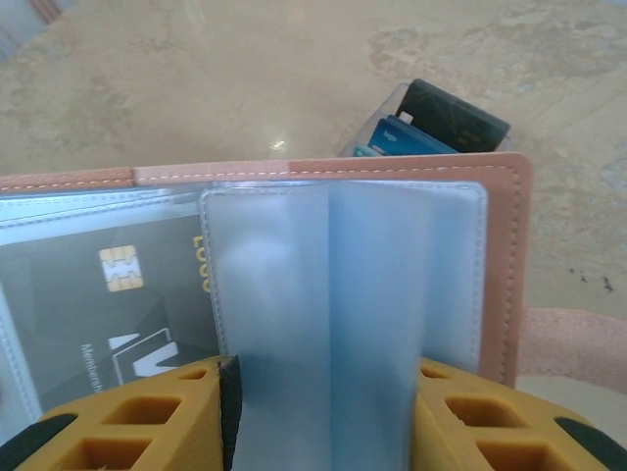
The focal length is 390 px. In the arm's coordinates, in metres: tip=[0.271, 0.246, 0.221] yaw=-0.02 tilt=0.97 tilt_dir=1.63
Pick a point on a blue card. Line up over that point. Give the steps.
Blue card: at (407, 137)
Going straight down, the gripper lands at: (314, 372)
Error right in the picture ≈ 0.056 m
Error up in the picture ≈ 0.199 m
Picture right, in the arm's axes = (cos(yaw), sin(yaw)) = (cos(-0.02), sin(-0.02)) = (1.000, -0.020)
Picture up, in the arm's axes = (-sin(yaw), cos(yaw)) = (0.020, 1.000)
Move = error right × picture right + error up × picture up = 0.056 × (1.000, -0.020) + 0.199 × (0.020, 1.000) = (0.060, 0.198) m
Goal = tip + move = (0.271, 0.246) + (0.060, 0.198) = (0.331, 0.444) m
Length of the move = √(0.060² + 0.198²) = 0.207 m
Lined up to begin with (within 0.02 m)? 0.207 ≥ 0.02, so no
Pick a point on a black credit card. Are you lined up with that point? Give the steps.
Black credit card: at (98, 294)
Going straight down, the gripper lands at: (314, 372)
Error right in the picture ≈ -0.052 m
Error up in the picture ≈ 0.017 m
Picture right, in the arm's axes = (cos(yaw), sin(yaw)) = (cos(-0.02), sin(-0.02)) = (1.000, -0.020)
Picture up, in the arm's axes = (-sin(yaw), cos(yaw)) = (0.020, 1.000)
Move = error right × picture right + error up × picture up = -0.052 × (1.000, -0.020) + 0.017 × (0.020, 1.000) = (-0.052, 0.018) m
Goal = tip + move = (0.271, 0.246) + (-0.052, 0.018) = (0.219, 0.264) m
Length of the move = √((-0.052)² + 0.018²) = 0.055 m
Lined up (within 0.02 m)? 0.055 ≥ 0.02, so no
